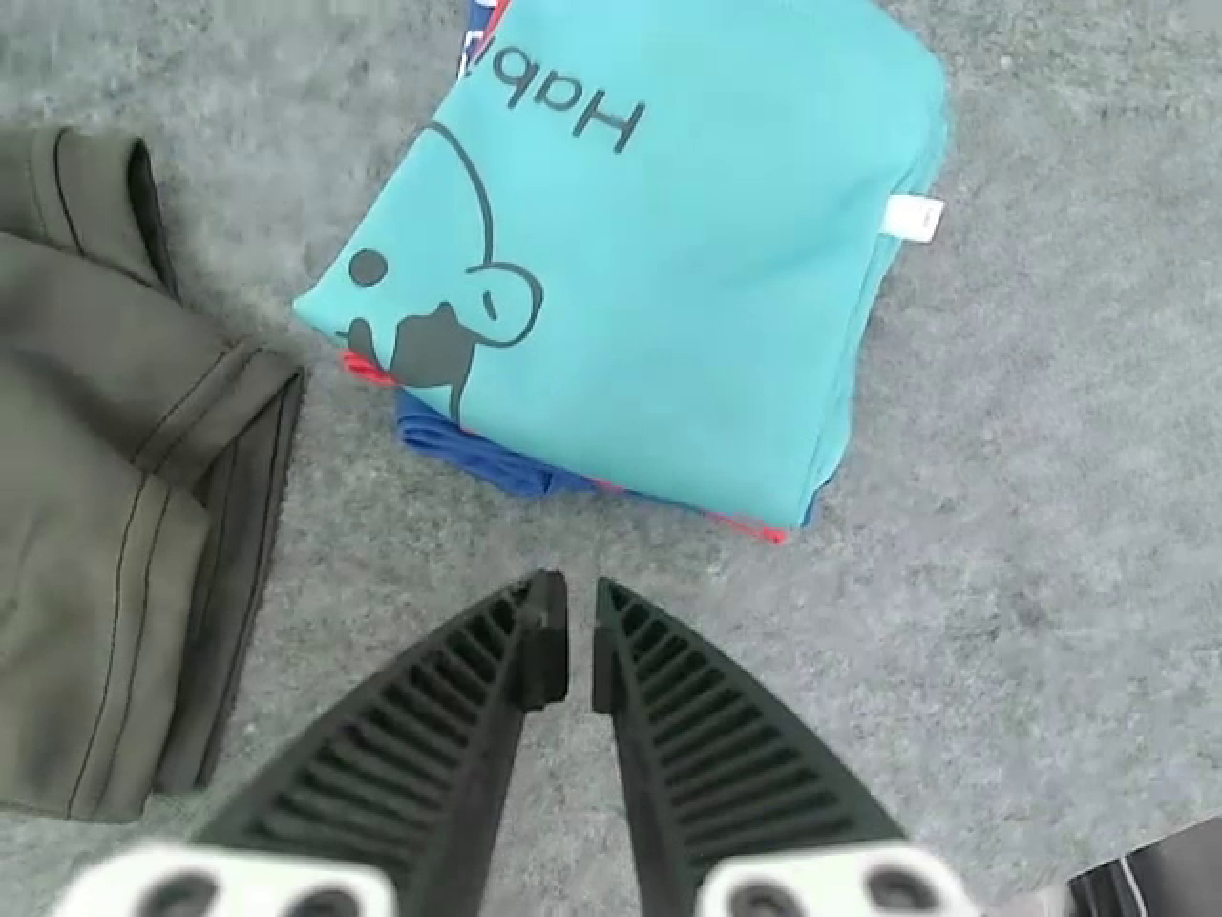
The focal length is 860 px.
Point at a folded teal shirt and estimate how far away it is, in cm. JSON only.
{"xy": [669, 251], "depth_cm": 23.5}
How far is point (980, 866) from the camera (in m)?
0.31
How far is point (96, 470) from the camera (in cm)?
25.8
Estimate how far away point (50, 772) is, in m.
0.25
